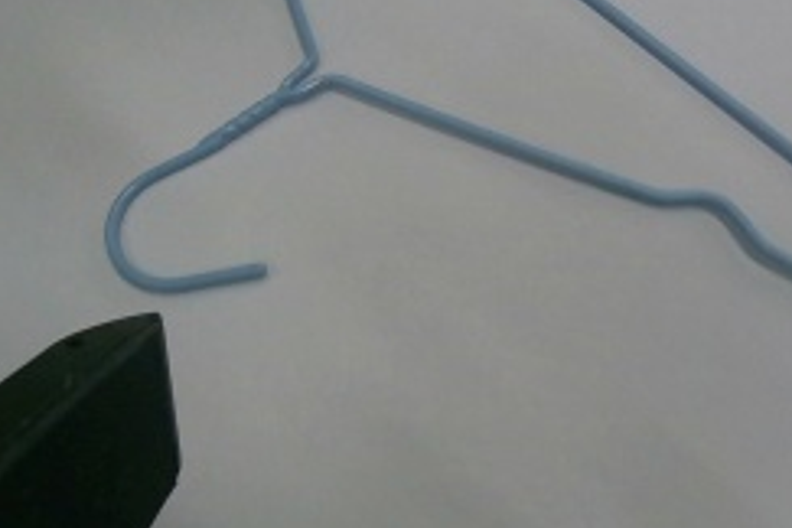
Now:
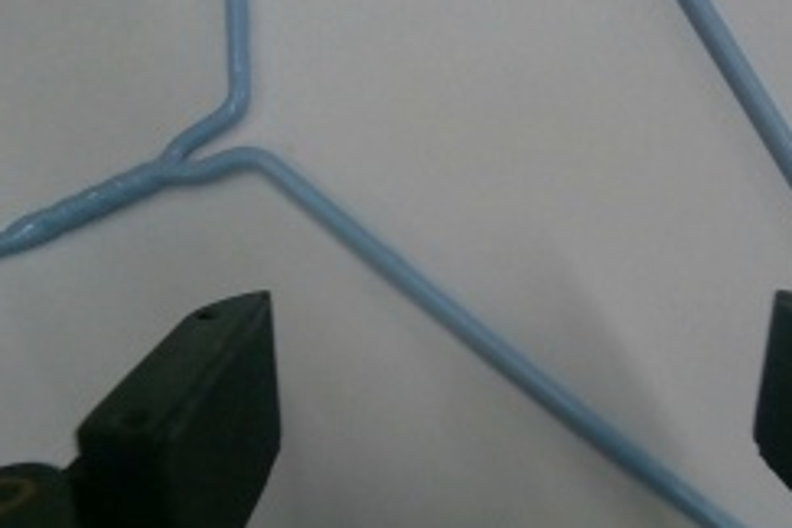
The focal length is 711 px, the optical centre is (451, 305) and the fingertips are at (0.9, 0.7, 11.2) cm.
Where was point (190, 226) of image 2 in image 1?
[304, 121]
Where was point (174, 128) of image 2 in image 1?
[280, 75]
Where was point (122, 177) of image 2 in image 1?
[258, 103]
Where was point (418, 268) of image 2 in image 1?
[443, 115]
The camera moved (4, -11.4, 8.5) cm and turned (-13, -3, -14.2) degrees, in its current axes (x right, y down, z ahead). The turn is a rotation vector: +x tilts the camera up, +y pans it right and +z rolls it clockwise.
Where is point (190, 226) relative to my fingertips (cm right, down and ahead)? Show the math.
In image 1: (304, 121)
Lens distortion: small
Without the rotation = (304, 121) rotated by (13, 3, 14.2) degrees = (405, -91)
Shift in y = -91 - 226 = -317 px
Pixels from centre = -91 - 305 = -396 px
Depth = (focal length * move down - pixels from centre * move ahead) / shift = (711 * (-11.4) - (-396) * 8.5) / (-317) = (-8105.4 - (-3366)) / (-317) = -4739.4 / (-317) = 15.0 cm
Right of the camera = (x - centre x) * depth / focal length = (190 - 451) * 15.0 / 711 = -5.5 cm
Down from the camera = (y - centre y) * depth / focal length = (226 - 305) * 15.0 / 711 = -1.7 cm
Offset = (right, down, depth) - fingertips = (-5.5, -1.7, 15.0) - (0.9, 0.7, 11.2) = (-6.4, -2.4, 3.8) cm
Would the fingertips close on that exact spot? no
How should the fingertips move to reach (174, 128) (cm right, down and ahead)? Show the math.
In image 1: (280, 75)
Lens distortion: small
Without the rotation = (280, 75) rotated by (13, 3, 14.2) degrees = (391, -152)
Shift in y = -152 - 128 = -280 px
Pixels from centre = -152 - 305 = -457 px
Depth = (focal length * move down - pixels from centre * move ahead) / shift = (711 * (-11.4) - (-457) * 8.5) / (-280) = (-8105.4 - (-3884.5)) / (-280) = -4220.9 / (-280) = 15.1 cm
Right of the camera = (x - centre x) * depth / focal length = (174 - 451) * 15.1 / 711 = -5.9 cm
Down from the camera = (y - centre y) * depth / focal length = (128 - 305) * 15.1 / 711 = -3.8 cm
Offset = (right, down, depth) - fingertips = (-5.9, -3.8, 15.1) - (0.9, 0.7, 11.2) = (-6.8, -4.5, 3.9) cm
Would the fingertips close on that exact spot? no
